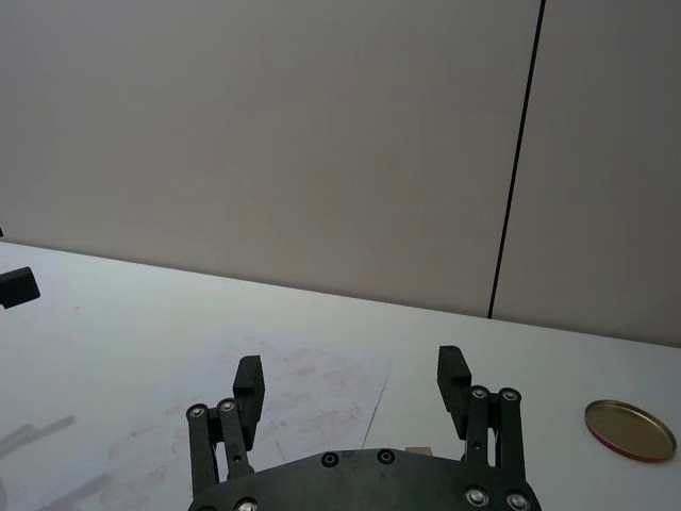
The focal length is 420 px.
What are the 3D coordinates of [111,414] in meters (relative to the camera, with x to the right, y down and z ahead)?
(-0.201, 0.141, 0.368)

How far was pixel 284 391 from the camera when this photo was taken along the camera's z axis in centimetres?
40.1

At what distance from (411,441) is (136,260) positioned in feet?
1.672

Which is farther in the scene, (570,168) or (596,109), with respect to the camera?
(570,168)

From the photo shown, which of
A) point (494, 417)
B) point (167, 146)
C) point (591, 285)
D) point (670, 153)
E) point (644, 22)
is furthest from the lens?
point (167, 146)

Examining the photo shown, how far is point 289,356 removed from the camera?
44.9 cm

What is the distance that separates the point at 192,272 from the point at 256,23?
0.352 metres

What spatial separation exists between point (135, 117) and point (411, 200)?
15.27 inches

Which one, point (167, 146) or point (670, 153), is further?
point (167, 146)

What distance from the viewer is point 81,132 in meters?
0.599

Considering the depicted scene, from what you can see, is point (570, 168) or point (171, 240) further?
point (171, 240)

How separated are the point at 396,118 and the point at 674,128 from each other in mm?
269

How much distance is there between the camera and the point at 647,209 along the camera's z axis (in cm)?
43.2

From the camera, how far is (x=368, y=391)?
403mm

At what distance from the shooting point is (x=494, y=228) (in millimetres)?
486

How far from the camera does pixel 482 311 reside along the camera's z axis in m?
0.529

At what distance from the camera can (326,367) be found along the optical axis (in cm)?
43.3

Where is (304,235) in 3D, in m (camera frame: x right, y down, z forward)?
(-0.045, -0.027, 0.561)

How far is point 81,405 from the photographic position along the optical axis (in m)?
0.376

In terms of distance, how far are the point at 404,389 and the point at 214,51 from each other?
44.2 centimetres

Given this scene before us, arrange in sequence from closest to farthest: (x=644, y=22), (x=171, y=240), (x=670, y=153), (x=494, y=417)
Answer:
(x=494, y=417) < (x=644, y=22) < (x=670, y=153) < (x=171, y=240)

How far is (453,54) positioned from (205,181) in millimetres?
349

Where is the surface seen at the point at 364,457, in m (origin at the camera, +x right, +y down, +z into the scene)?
(0.006, 0.049, 0.102)
